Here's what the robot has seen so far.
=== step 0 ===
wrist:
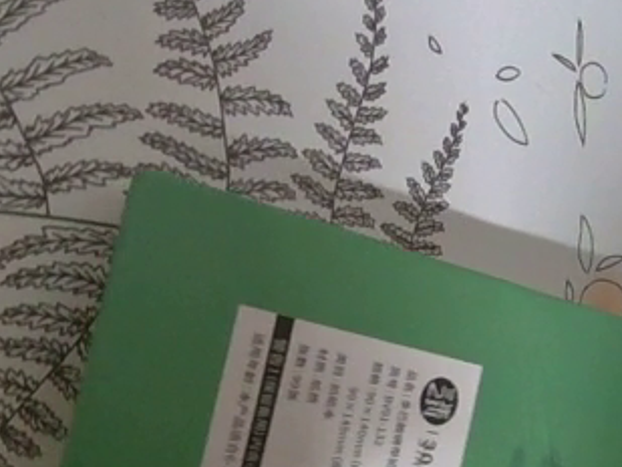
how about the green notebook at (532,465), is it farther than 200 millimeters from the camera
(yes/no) No.
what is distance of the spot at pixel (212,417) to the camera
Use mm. 99
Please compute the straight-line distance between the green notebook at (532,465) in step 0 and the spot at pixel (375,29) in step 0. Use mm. 72
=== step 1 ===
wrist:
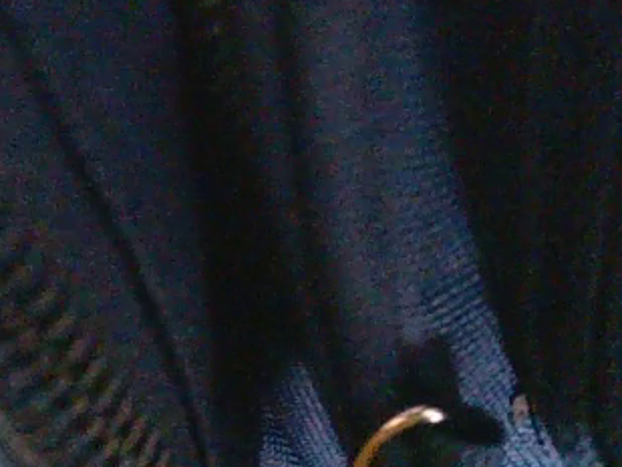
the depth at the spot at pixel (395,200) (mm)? 74
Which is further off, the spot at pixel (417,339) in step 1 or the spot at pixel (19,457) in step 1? spot at pixel (417,339) in step 1
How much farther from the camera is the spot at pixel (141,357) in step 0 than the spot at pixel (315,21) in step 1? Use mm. 27
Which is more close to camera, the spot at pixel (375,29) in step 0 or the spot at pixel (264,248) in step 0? spot at pixel (264,248) in step 0
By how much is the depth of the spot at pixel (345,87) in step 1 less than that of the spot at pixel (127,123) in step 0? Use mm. 35
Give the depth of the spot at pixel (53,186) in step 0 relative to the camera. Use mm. 100
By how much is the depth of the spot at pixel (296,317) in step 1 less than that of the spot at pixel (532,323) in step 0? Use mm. 43
